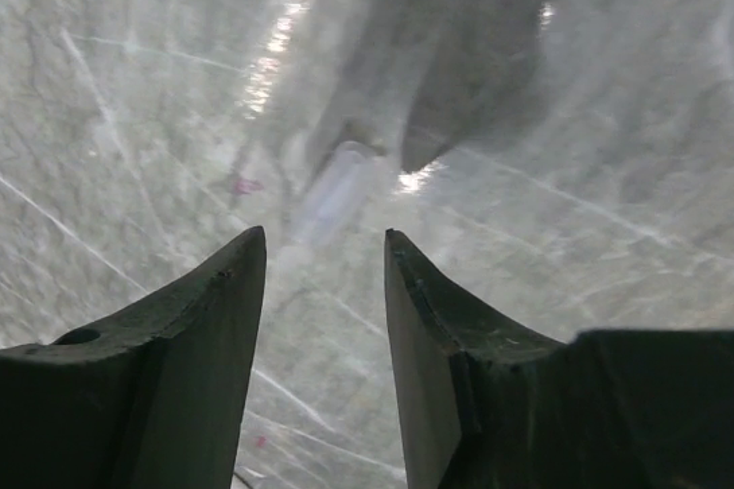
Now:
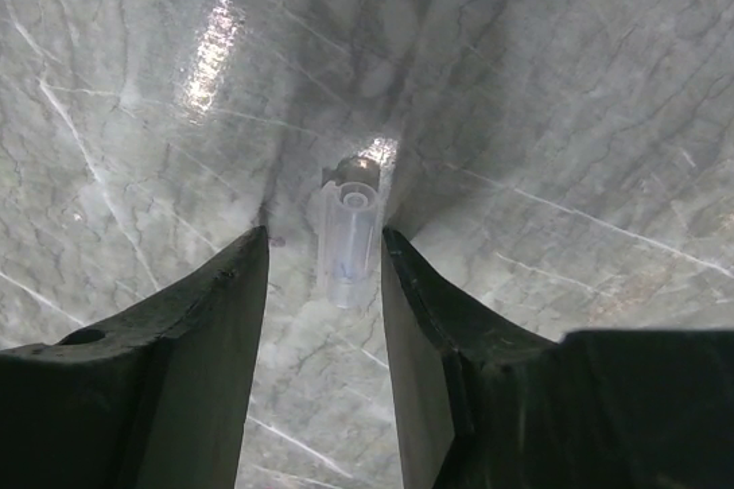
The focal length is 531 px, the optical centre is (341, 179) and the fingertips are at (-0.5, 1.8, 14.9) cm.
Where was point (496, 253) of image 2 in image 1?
[446, 208]
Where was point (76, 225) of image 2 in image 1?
[91, 161]
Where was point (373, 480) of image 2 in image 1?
[354, 436]
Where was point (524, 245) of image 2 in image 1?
[472, 201]
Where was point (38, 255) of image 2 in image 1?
[61, 187]
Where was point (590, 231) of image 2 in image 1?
[531, 190]
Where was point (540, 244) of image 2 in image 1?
[487, 201]
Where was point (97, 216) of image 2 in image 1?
[108, 153]
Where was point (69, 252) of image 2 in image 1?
[86, 186]
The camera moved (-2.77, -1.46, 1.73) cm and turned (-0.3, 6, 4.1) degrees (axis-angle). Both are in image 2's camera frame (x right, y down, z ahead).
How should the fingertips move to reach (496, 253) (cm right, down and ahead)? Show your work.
Same point in image 1: (446, 208)
Lens distortion: small
With the camera's turn undone = (446, 208) rotated by (0.3, -6, -4.1) degrees = (391, 199)
Parallax in x = 391 - 496 = -105 px
Pixels from centre = 391 - 341 = 50 px
Depth = (focal length * move right - pixels from centre * move ahead) / parallax = (531 * (-2.77) - 50 * 1.73) / (-105) = (-1470.87 - 86.5) / (-105) = -1557.37 / (-105) = 14.8 cm
Right of the camera = (x - centre x) * depth / focal length = (496 - 341) * 14.8 / 531 = 4.3 cm
Down from the camera = (y - centre y) * depth / focal length = (253 - 179) * 14.8 / 531 = 2.1 cm
From the fingertips = (right, down, depth) - fingertips = (4.3, 2.1, 14.8) - (-0.5, 1.8, 14.9) = (4.8, 0.3, -0.1) cm
Is that point where the fingertips would close? maybe
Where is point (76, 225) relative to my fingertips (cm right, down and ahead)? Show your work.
Same point in image 1: (91, 161)
Lens distortion: small
With the camera's turn undone = (91, 161) rotated by (0.3, -6, -4.1) degrees = (18, 178)
Parallax in x = 18 - 76 = -58 px
Pixels from centre = 18 - 341 = -323 px
Depth = (focal length * move right - pixels from centre * move ahead) / parallax = (531 * (-2.77) - (-323) * 1.73) / (-58) = (-1470.87 - (-558.79)) / (-58) = -912.08 / (-58) = 15.7 cm
Right of the camera = (x - centre x) * depth / focal length = (76 - 341) * 15.7 / 531 = -7.8 cm
Down from the camera = (y - centre y) * depth / focal length = (225 - 179) * 15.7 / 531 = 1.4 cm
From the fingertips = (right, down, depth) - fingertips = (-7.8, 1.4, 15.7) - (-0.5, 1.8, 14.9) = (-7.3, -0.4, 0.8) cm
Is that point where the fingertips would close? no
